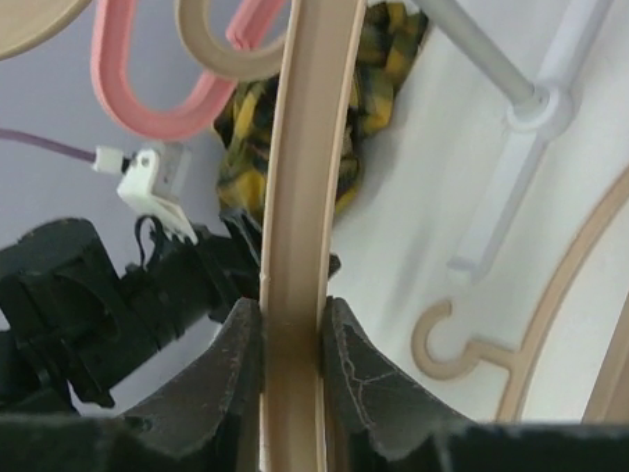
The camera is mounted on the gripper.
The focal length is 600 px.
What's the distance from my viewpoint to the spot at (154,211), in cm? ~42.6 centimeters
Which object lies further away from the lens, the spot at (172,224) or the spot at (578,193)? The spot at (578,193)
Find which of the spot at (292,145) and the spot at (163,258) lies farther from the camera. The spot at (163,258)
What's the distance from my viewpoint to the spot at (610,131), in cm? ~54.3 centimeters
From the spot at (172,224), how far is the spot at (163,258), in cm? ~2.6 centimeters
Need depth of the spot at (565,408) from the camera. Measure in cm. ~48.2 centimeters
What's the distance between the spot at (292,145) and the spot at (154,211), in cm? ~31.2 centimeters
